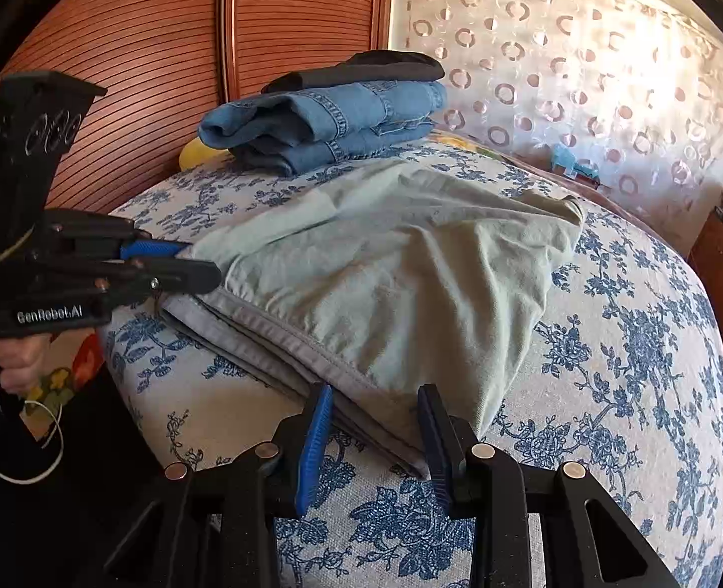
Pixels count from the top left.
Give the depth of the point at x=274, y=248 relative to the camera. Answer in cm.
18.8
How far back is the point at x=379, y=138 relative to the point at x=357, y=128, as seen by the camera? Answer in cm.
4.5
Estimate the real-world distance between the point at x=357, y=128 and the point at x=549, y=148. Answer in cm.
191.6
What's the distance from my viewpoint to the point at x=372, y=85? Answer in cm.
29.7
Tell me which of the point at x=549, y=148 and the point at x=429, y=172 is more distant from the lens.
point at x=549, y=148
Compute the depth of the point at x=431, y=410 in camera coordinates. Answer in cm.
9.6
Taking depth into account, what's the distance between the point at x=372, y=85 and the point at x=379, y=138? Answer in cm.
6.7
